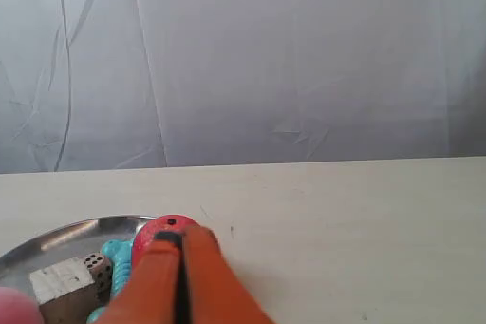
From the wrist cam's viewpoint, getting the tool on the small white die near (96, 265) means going down.
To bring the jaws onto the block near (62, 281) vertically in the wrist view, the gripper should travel 19.1 cm down.
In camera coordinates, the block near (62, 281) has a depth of 41.7 cm.
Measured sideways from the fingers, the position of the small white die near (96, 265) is 8.3 cm left.
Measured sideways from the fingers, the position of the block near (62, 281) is 10.4 cm left.
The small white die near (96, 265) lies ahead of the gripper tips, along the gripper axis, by 29.3 cm.
